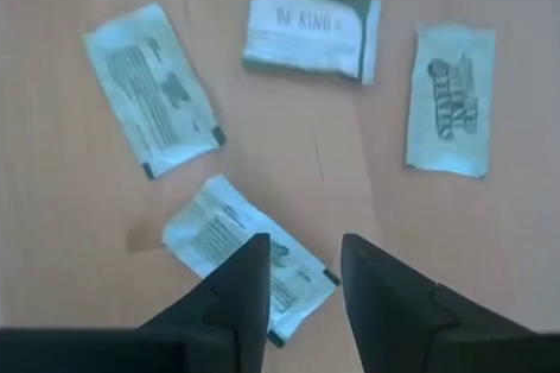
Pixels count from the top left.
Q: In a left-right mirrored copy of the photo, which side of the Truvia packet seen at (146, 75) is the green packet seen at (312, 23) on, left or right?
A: Left.
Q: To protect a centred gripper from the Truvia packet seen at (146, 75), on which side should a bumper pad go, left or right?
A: Left.
